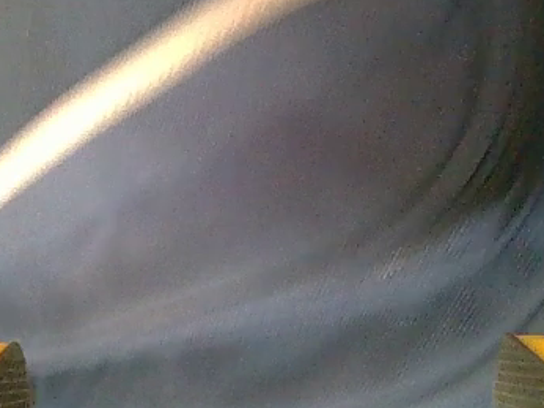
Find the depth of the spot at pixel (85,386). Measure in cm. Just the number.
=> 19.9
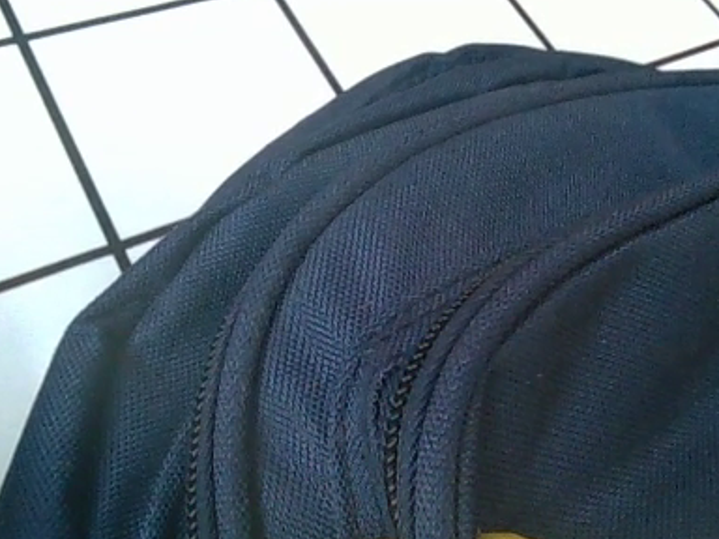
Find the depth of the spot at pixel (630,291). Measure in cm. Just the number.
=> 10.4
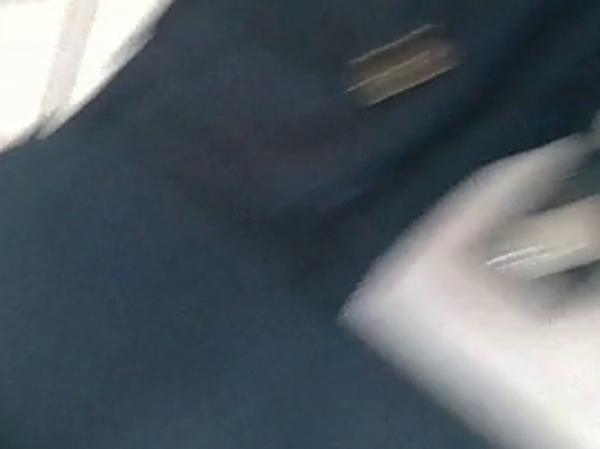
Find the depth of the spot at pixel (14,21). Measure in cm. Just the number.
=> 45.6
